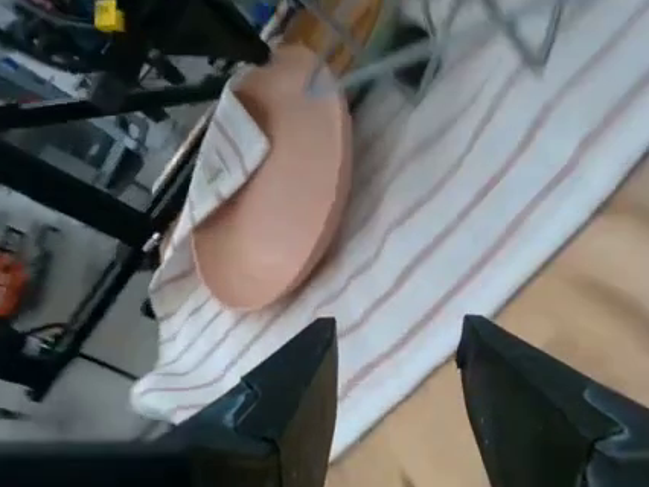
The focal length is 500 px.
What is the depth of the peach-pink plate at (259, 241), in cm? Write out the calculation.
True size ≈ 18.9 cm
Edge pixels: (242, 309), (315, 56)
Size in the image = sqrt((315 - 242)^2 + (309 - 56)^2) = 263 px
Depth = focal length * true size / size in the image = 500 * 18.9 / 263 = 35.9 cm
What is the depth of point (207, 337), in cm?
40.7
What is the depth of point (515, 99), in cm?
27.5
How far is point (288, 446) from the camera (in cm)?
5.9
